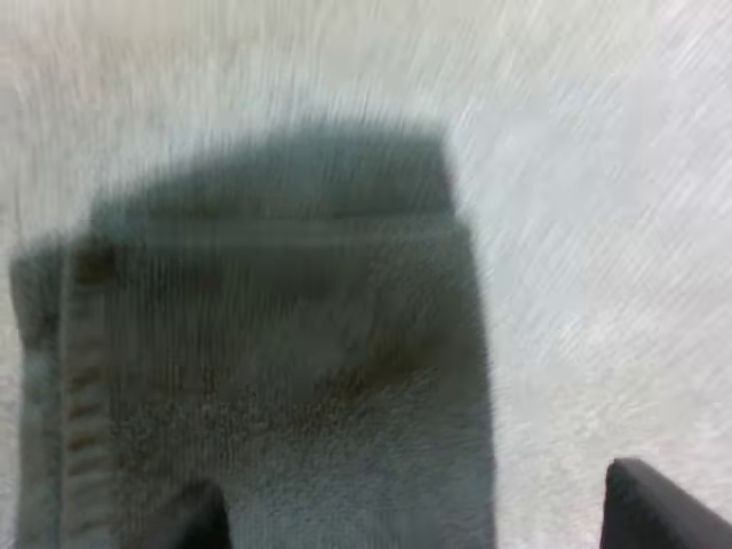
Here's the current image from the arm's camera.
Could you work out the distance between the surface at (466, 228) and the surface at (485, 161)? around 2.3 cm
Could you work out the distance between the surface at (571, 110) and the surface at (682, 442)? around 11.6 cm
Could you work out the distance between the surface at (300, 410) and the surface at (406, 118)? around 10.2 cm
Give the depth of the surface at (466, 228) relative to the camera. around 23.0 cm
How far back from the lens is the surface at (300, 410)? around 22.1 cm
